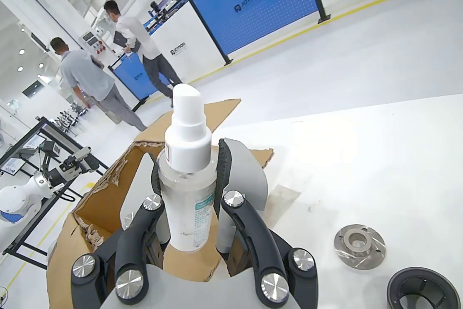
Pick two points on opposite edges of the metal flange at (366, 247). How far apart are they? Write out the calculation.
True size: about 5.9 cm
Edge pixels: (334, 247), (385, 247)
Size in the image = 385 - 334 = 51 px
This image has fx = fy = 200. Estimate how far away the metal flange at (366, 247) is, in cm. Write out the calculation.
Distance from the camera = focal length * true size / size in the image = 200 * 5.9 / 51 = 23.1 cm
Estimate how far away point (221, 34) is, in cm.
297.3
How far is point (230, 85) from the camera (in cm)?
260.4
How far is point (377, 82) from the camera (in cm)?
120.8
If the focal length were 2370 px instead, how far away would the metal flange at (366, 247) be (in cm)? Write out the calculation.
Distance from the camera = focal length * true size / size in the image = 2370 * 5.9 / 51 = 274.2 cm
